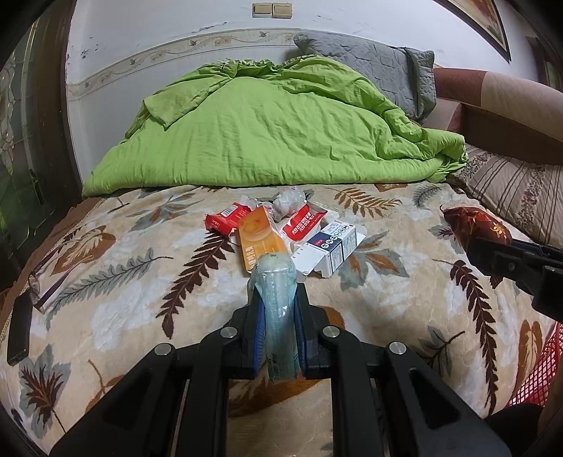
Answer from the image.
Prompt: Could you estimate how far the surface at column 212, row 130 is from the camera? (in centimetres) Number only.
Response: 50.3

Prompt: Give the depth of the surface at column 310, row 51 relative to the camera. (in centimetres) Number only.
Response: 60.4

Prompt: Is the surface at column 405, row 149 further away from the camera than the surface at column 224, row 369?
Response: Yes.

